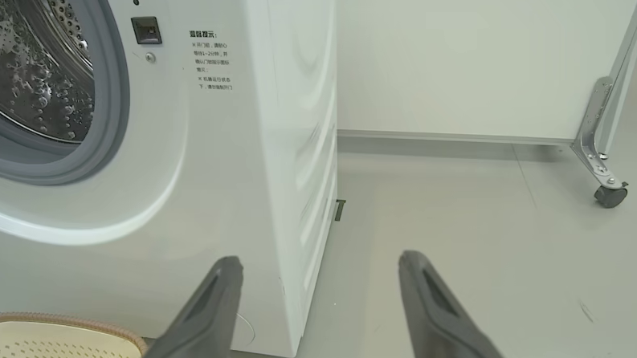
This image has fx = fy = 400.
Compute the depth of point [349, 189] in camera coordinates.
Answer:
About 94.5 centimetres from the camera.
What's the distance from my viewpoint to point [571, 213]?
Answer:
Estimated at 84.1 centimetres.
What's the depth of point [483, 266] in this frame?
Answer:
I'd say 71.7 centimetres.
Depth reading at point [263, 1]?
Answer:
I'd estimate 31.9 centimetres.
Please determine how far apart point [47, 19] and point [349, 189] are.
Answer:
It's about 65.9 centimetres.
